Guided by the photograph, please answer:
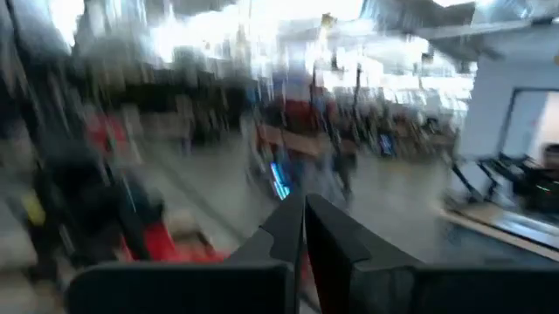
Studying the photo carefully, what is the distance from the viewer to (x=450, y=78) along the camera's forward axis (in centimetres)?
377.6

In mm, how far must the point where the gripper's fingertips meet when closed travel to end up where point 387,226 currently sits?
3219

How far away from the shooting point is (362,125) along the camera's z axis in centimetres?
406.1

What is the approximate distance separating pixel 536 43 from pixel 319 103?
97.20 inches

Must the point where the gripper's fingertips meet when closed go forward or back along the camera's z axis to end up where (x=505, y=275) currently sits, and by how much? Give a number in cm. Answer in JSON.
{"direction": "back", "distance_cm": 7.4}

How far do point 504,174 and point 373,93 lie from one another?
1836mm

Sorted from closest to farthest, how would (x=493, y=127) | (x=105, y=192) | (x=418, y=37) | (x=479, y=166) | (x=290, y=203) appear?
(x=290, y=203) < (x=105, y=192) < (x=479, y=166) < (x=493, y=127) < (x=418, y=37)

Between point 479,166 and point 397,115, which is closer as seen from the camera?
point 479,166

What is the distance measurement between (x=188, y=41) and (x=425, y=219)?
373.6 cm

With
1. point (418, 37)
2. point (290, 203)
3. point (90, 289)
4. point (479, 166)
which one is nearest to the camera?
point (90, 289)

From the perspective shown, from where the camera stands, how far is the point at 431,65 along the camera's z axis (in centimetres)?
378.1

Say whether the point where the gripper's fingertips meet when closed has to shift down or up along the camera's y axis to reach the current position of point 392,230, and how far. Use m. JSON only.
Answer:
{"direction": "down", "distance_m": 0.768}

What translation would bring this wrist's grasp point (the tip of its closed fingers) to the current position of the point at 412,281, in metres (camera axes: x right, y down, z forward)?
(0.008, -0.001, -0.071)

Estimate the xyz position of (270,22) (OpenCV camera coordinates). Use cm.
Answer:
(-11.9, -178.7, 379.0)

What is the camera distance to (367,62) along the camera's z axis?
3.850m

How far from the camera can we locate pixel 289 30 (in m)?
3.811

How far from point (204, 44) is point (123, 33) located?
1.011 metres

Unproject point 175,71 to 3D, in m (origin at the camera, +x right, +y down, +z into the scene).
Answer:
(-1.419, -1.152, 3.894)

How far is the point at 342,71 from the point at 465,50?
1.470m

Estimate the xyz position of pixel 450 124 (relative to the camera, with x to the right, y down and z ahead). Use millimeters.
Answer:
(2341, -429, 3865)

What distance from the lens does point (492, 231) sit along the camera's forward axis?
2.014 metres

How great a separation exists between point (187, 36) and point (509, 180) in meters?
4.047

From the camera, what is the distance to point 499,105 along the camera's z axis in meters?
3.225

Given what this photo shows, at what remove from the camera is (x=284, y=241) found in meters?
0.067

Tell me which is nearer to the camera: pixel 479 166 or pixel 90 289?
pixel 90 289

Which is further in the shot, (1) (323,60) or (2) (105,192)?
(1) (323,60)

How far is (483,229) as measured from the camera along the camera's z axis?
2.054 meters
